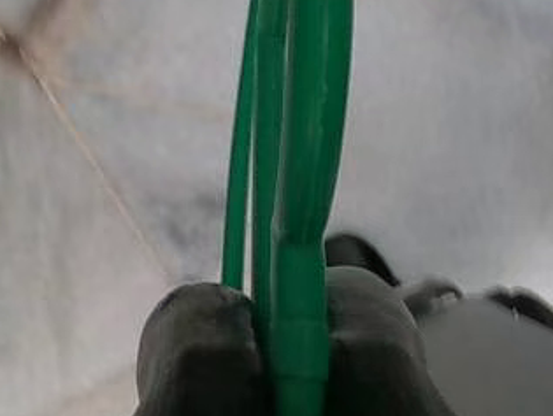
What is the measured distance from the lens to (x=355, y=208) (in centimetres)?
62.2

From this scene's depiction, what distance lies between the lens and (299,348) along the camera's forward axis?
0.225 feet

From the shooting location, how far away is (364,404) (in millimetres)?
63

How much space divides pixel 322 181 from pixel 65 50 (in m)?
0.607

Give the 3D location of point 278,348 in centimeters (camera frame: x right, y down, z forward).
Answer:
(0.0, 1.4, 6.9)

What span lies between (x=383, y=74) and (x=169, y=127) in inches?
7.45

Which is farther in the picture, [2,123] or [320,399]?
[2,123]

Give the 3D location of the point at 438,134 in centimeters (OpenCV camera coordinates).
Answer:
(13.6, -6.1, 62.0)

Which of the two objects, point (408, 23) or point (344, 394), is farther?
point (408, 23)

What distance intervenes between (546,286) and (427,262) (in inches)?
4.04

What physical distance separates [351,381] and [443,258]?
0.572 meters

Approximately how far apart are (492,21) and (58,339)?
47.0cm

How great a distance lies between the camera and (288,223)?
0.074 metres

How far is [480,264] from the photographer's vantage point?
0.620 metres

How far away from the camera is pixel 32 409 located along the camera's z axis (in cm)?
64.1

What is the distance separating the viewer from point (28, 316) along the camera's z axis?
25.21 inches

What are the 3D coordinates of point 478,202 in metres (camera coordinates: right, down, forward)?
(0.171, -0.003, 0.620)

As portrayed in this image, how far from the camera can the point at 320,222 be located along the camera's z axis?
0.244ft

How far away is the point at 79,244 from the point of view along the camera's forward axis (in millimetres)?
636

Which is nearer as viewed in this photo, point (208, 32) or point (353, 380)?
point (353, 380)

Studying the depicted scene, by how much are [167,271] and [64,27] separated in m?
0.235
